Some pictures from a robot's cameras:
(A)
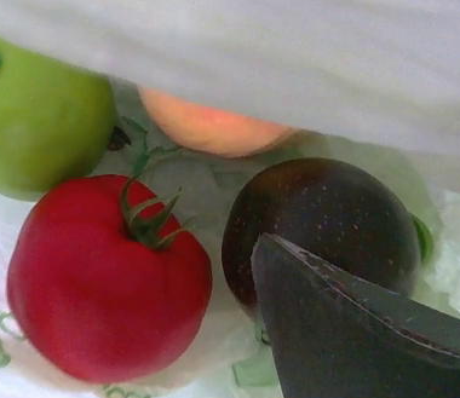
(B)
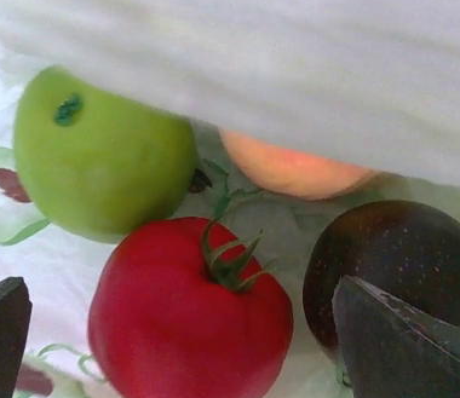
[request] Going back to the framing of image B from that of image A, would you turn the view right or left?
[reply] Left
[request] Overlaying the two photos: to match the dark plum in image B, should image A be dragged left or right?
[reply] Right
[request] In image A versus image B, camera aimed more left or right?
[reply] Right
